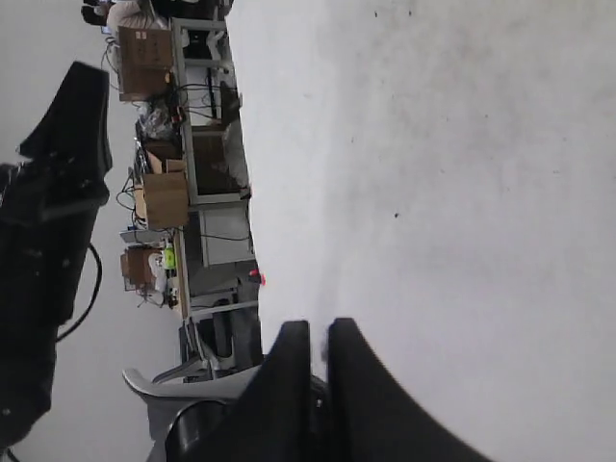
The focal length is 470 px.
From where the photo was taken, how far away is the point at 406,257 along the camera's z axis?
33.9 centimetres

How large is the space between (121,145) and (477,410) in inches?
178.23

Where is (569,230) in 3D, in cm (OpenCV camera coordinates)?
(11.1, 0.7, 20.6)

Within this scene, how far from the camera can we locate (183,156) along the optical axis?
260.5 cm

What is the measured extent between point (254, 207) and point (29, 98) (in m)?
4.42

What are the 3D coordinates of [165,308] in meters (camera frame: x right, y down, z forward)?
(-1.357, 0.876, 4.395)

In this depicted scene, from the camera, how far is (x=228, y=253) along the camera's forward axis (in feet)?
10.31

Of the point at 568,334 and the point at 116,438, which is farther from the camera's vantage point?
the point at 116,438

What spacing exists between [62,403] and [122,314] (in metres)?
0.87

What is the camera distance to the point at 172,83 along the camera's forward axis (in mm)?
2743

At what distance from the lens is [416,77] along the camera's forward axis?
1.016 ft

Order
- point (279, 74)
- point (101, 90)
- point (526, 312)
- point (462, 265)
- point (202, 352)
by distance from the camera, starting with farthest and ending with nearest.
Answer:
1. point (202, 352)
2. point (279, 74)
3. point (101, 90)
4. point (462, 265)
5. point (526, 312)

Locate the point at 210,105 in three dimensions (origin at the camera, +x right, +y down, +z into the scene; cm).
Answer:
(-72.5, -77.6, 338.8)

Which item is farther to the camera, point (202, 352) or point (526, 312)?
point (202, 352)

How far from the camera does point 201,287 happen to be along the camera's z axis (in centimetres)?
354.3

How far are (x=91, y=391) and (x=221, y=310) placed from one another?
6.402 ft

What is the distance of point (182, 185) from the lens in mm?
2468

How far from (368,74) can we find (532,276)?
0.694ft

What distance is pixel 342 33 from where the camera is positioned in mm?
413

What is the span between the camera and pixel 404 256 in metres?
0.34

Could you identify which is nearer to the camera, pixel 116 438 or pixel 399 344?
pixel 399 344

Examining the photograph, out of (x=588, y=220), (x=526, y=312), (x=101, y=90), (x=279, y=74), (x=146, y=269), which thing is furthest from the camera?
(x=146, y=269)

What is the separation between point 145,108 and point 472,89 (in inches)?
107.90
